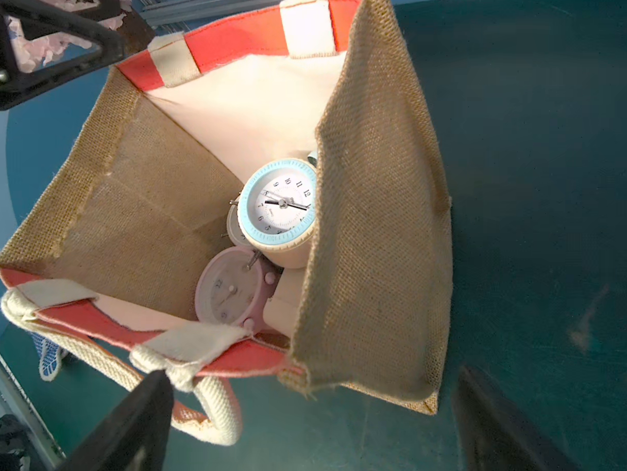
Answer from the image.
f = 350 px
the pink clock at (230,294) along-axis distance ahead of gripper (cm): 20.7
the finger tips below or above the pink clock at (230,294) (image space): below
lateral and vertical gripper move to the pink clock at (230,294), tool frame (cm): left 7.6 and down 13.8
